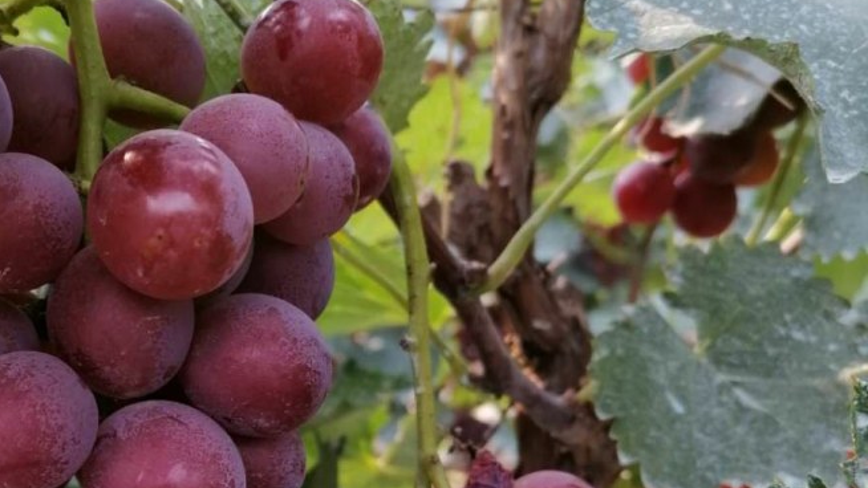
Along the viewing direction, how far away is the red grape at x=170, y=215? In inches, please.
9.9 in
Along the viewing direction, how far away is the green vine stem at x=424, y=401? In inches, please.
12.9 in
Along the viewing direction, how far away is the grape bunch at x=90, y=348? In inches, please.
10.7 in
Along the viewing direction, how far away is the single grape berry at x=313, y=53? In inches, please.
11.1 in
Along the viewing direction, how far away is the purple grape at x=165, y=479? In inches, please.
10.6 in
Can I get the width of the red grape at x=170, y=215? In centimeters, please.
2.5 cm
